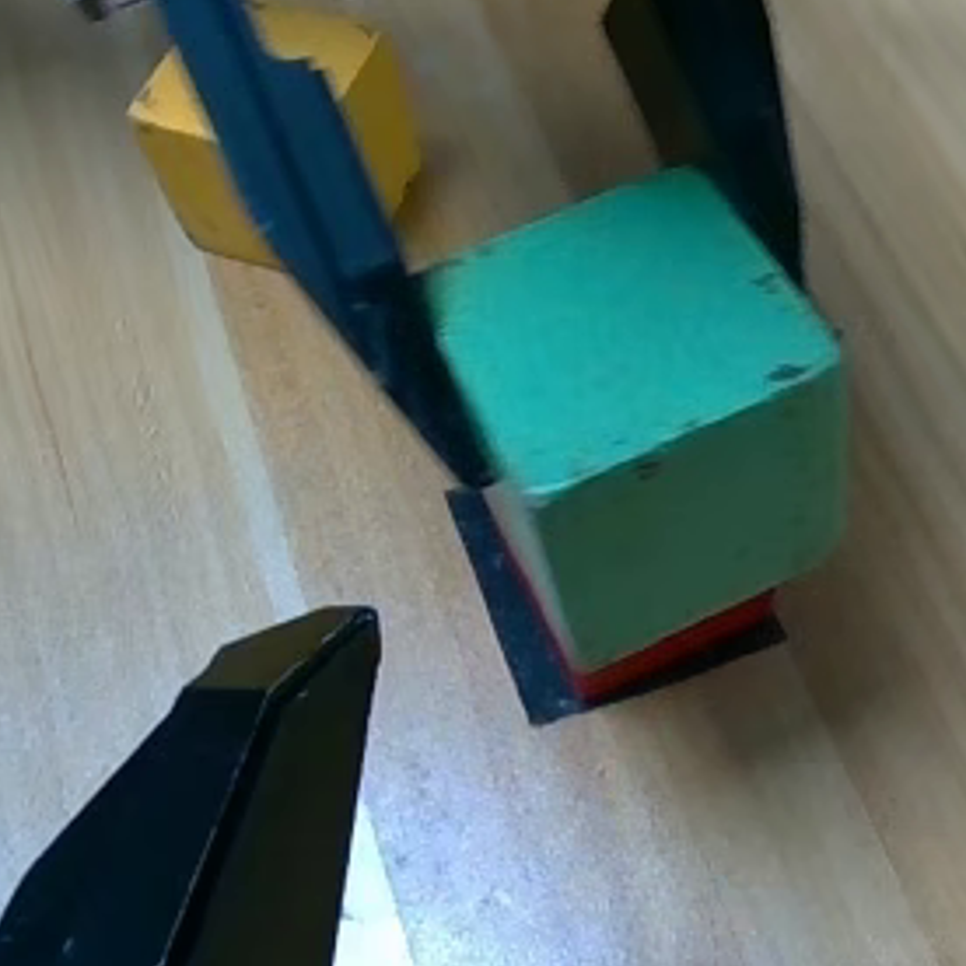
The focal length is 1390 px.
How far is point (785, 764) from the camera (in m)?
0.24
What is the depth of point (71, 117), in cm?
32.5
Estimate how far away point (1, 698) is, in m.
0.25
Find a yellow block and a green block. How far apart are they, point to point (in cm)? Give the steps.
Yellow block: at (358, 61), depth ≈ 27.9 cm
Green block: at (645, 369), depth ≈ 16.3 cm
Offset in the image plane ≈ 10.0 cm
Depth offset = 27.9 - 16.3 = 11.6 cm
Total distance = √(offset in the image plane² + depth offset²) = √(10.0² + 11.6²) = 15.3 cm
